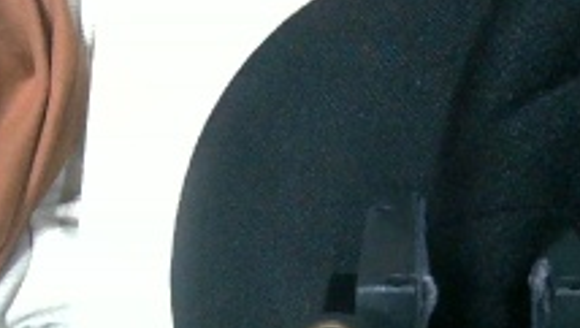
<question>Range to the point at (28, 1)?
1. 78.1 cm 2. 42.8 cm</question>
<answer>2.</answer>
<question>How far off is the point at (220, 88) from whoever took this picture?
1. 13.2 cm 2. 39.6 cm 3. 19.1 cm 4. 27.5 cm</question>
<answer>2.</answer>
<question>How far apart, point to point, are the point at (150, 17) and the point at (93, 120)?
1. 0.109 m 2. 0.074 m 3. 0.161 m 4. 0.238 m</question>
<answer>2.</answer>
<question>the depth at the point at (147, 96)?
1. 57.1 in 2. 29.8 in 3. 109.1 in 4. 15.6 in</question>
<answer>4.</answer>
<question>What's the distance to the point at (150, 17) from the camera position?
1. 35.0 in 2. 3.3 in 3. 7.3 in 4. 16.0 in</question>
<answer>4.</answer>
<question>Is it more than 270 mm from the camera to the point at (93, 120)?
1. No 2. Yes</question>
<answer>2.</answer>
